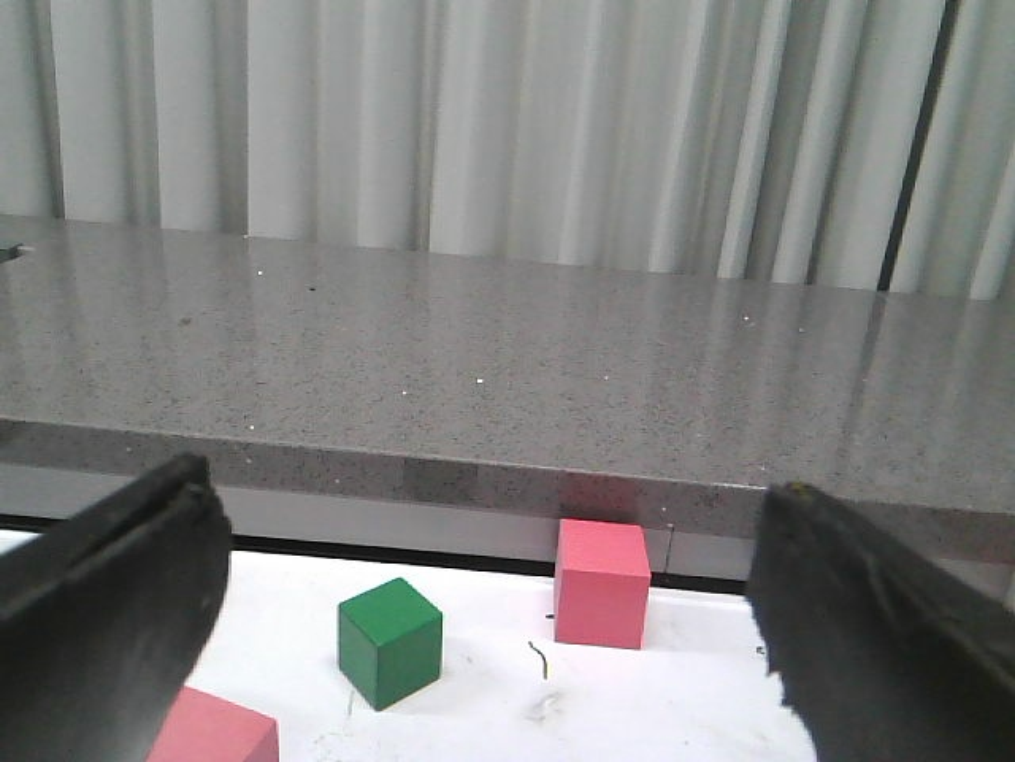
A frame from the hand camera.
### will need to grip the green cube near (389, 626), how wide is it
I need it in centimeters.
Approx. 8 centimeters.

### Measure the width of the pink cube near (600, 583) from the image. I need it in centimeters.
Approx. 6 centimeters.

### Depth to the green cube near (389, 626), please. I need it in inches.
Approx. 19 inches.

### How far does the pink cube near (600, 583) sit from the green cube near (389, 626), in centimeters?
Approx. 14 centimeters.

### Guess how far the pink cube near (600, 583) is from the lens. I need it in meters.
Approx. 0.52 meters.

